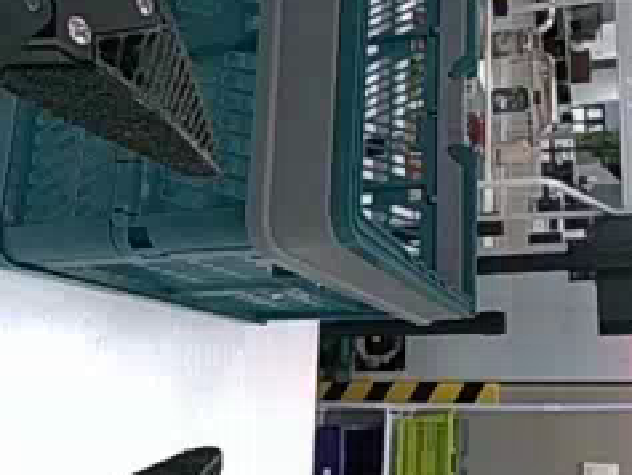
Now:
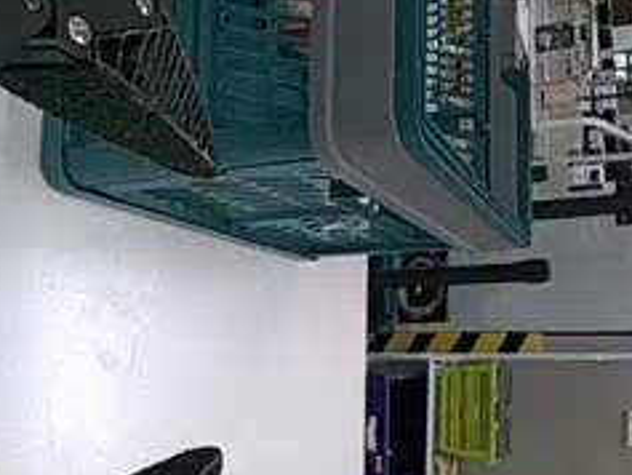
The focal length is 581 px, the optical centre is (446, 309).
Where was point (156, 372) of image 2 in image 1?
[89, 444]
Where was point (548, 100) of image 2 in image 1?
[503, 158]
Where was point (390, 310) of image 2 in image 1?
[347, 359]
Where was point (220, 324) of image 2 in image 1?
[161, 391]
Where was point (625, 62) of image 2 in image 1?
[583, 116]
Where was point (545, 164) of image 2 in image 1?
[501, 219]
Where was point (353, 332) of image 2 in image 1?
[301, 391]
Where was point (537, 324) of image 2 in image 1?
[493, 374]
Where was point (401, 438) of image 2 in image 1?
out of view
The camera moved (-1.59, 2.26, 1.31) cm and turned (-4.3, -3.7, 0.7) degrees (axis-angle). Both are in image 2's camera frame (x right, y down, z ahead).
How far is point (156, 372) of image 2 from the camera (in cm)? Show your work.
Same point in image 1: (89, 444)
Lens distortion: small
Corrected for the turn = (89, 444) rotated by (4.3, 3.7, -0.7) degrees = (145, 399)
Shift in y = 399 − 372 = 27 px
Pixels from centre = 399 − 309 = 90 px
Depth = (focal length × move down − pixels from centre × move ahead) ÷ shift = (581 × 2.26 − 90 × 1.31) ÷ 27 = (1313.06 − 117.9) ÷ 27 = 1195.16 ÷ 27 = 44.3 cm
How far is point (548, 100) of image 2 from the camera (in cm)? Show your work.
Same point in image 1: (503, 158)
Lens distortion: small
Corrected for the turn = (503, 158) rotated by (4.3, 3.7, -0.7) degrees = (541, 108)
Shift in y = 108 − 100 = 8 px, too small to triangulate
Depth ≈ 158.7 cm
